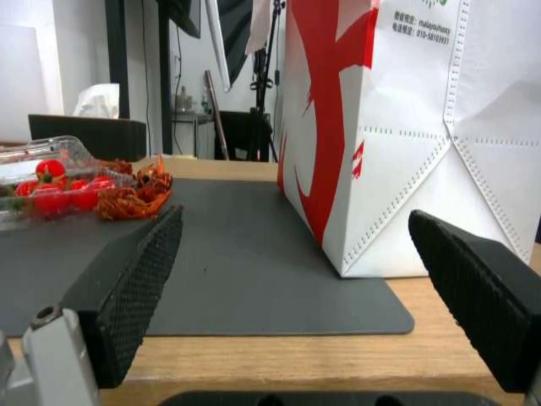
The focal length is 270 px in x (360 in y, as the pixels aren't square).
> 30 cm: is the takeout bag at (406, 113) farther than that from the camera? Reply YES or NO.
NO.
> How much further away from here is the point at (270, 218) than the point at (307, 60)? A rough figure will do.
7 cm.
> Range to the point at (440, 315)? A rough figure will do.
20 cm.
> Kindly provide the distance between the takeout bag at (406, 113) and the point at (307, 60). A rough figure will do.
12 cm.
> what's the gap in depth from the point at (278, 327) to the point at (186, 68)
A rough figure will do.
247 cm.
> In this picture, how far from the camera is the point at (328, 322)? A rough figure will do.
18 cm.
